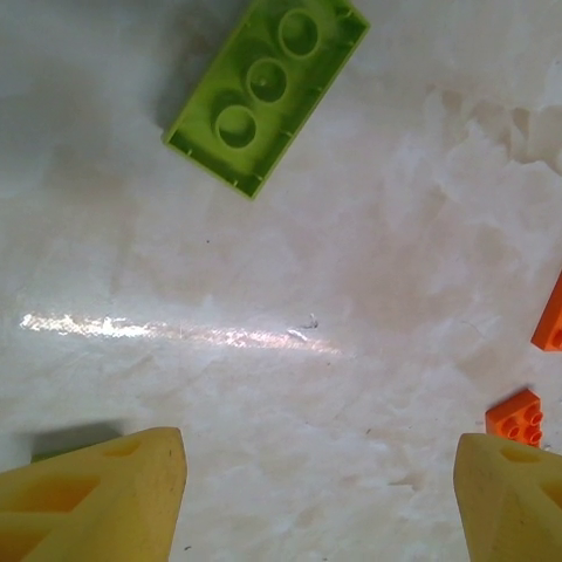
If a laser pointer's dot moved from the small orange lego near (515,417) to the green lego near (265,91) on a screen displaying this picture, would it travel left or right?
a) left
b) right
a)
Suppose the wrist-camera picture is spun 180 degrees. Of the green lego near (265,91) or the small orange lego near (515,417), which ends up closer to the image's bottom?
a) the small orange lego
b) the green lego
b)
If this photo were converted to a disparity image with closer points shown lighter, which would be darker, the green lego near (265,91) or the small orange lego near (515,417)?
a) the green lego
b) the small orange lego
b)
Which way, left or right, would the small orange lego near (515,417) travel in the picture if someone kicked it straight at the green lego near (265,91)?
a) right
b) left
b)
